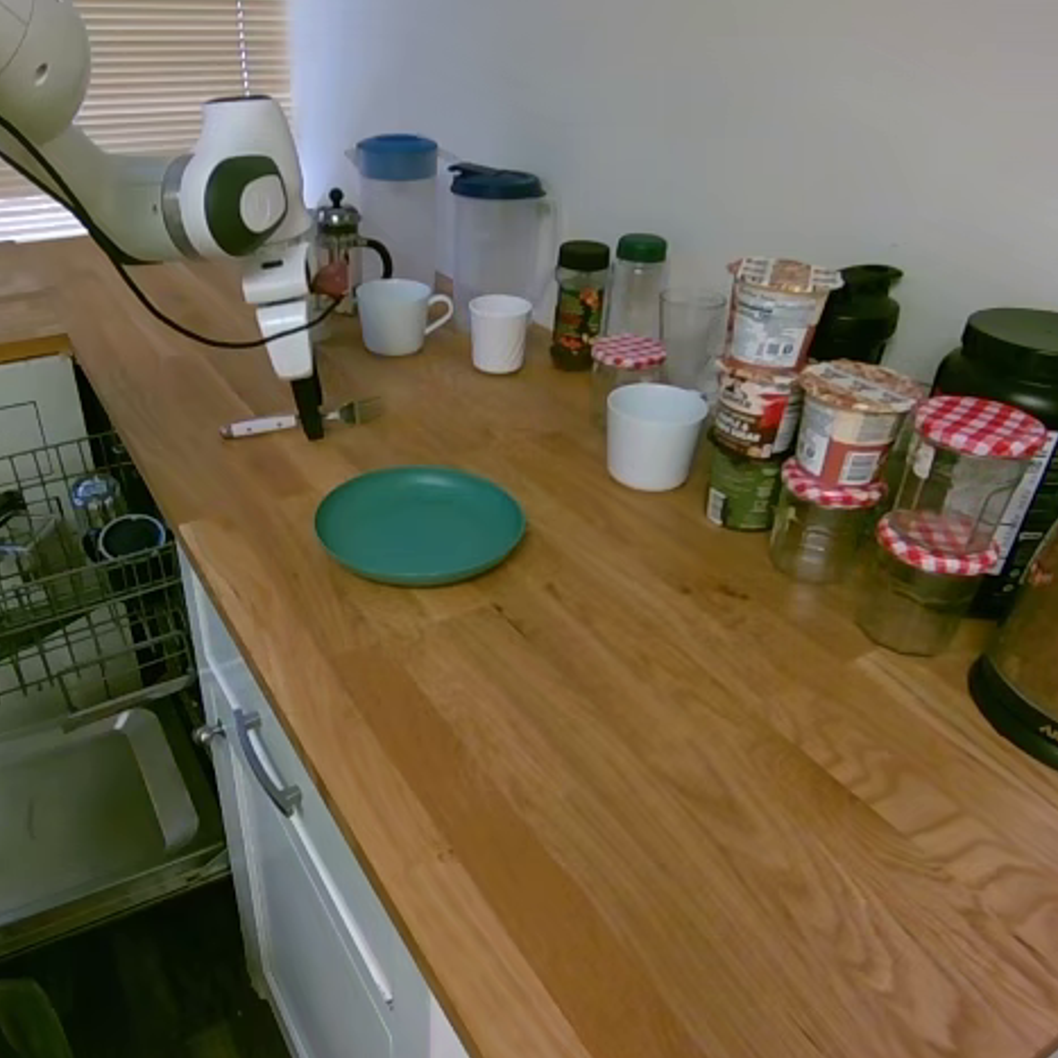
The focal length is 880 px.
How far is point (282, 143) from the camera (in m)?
0.840
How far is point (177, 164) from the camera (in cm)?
78.0
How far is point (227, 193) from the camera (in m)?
0.768
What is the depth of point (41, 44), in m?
0.571
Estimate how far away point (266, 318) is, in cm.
86.7
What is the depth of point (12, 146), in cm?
66.8
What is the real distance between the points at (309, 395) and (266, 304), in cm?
11.7
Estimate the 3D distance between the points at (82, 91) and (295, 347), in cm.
30.9
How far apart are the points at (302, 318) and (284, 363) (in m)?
0.049
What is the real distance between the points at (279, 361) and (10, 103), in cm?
34.5
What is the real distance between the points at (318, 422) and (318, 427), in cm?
0.6
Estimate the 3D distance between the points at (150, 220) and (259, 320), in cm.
13.3
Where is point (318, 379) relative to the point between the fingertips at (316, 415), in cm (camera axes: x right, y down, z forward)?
0.1, -4.6, 1.7
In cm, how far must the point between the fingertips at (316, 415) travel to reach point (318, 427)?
5.1
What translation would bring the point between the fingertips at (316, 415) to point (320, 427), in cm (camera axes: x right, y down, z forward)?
1.0, 1.9, -4.6
